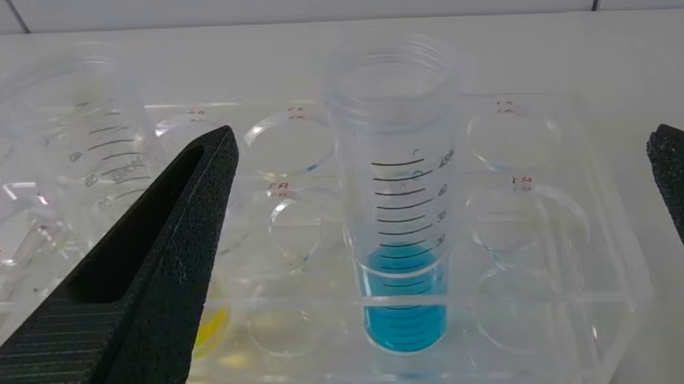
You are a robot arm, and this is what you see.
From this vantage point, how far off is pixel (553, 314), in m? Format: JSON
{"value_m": 0.203}
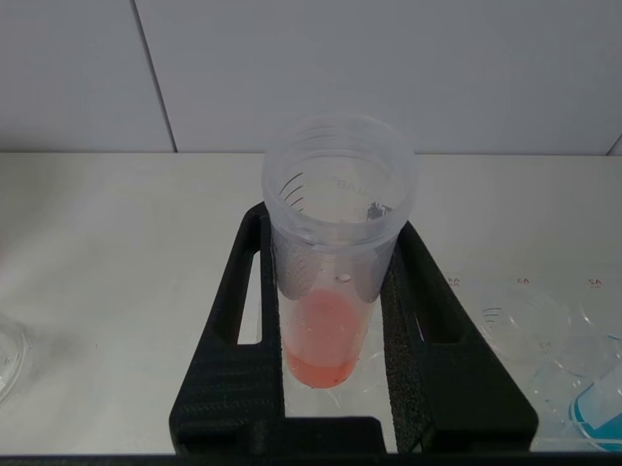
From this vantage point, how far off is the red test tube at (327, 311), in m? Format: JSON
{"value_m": 0.114}
